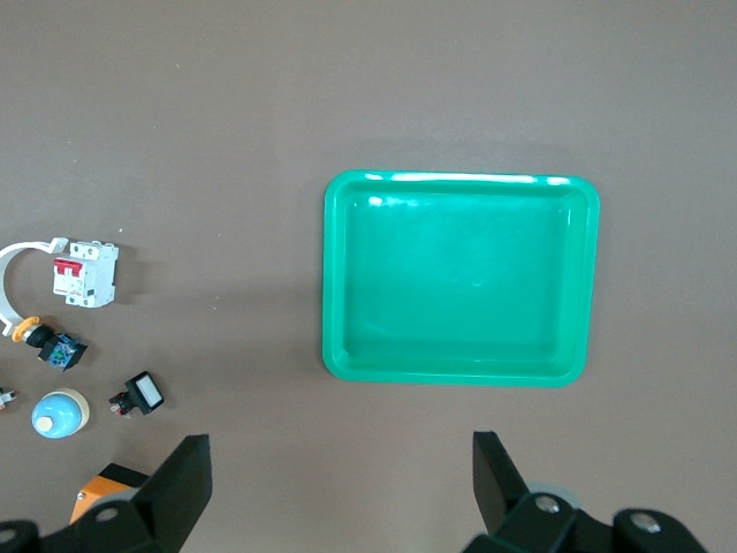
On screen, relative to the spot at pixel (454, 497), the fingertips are higher.
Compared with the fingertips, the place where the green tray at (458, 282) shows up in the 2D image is higher.
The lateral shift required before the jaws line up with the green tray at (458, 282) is 13 centimeters to the right.
